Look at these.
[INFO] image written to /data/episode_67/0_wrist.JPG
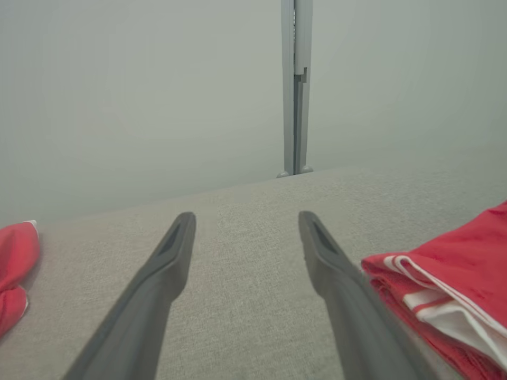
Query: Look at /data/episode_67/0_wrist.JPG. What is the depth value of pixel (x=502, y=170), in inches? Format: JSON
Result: {"value_in": 14.9}
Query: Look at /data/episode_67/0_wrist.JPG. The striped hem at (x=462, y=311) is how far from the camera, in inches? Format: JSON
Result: {"value_in": 5.8}
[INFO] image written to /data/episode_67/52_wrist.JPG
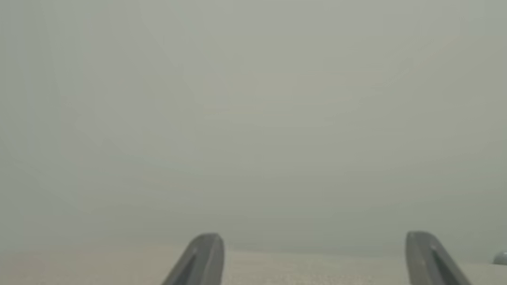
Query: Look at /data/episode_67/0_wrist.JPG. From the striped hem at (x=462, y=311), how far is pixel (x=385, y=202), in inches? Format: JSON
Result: {"value_in": 7.1}
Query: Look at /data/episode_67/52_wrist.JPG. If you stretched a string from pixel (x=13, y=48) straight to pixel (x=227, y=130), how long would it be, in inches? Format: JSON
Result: {"value_in": 12.1}
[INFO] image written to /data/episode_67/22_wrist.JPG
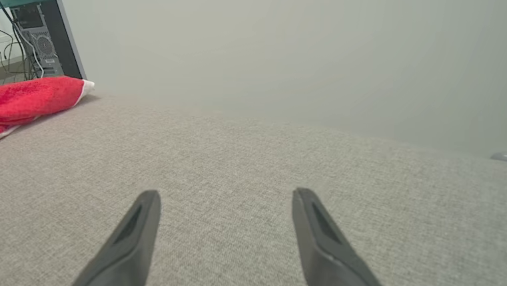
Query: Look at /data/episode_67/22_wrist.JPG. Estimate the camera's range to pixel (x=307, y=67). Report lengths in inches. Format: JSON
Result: {"value_in": 22.5}
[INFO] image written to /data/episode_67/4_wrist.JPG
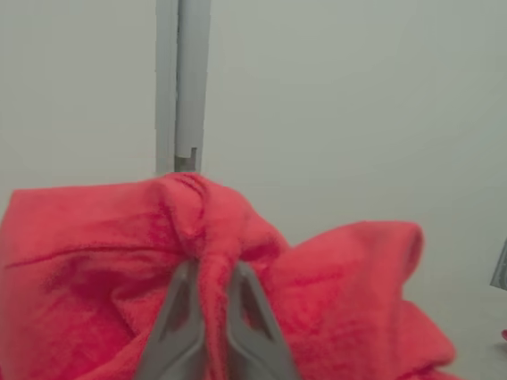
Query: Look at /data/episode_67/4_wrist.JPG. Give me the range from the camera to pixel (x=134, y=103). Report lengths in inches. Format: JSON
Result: {"value_in": 22.3}
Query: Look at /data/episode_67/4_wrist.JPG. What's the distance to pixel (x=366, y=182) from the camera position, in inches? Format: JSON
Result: {"value_in": 33.5}
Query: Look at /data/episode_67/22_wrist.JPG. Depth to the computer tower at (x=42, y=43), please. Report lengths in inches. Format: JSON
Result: {"value_in": 58.8}
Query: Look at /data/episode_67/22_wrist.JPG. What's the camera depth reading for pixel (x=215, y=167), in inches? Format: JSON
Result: {"value_in": 8.7}
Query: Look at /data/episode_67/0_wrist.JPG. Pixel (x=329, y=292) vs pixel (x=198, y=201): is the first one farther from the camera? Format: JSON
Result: {"value": false}
